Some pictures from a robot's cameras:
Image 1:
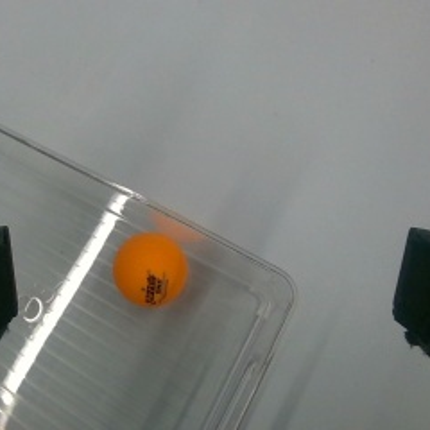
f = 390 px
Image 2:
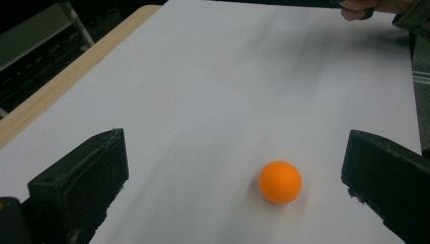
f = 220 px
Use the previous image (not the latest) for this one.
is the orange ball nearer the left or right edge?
left
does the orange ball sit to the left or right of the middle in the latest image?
right
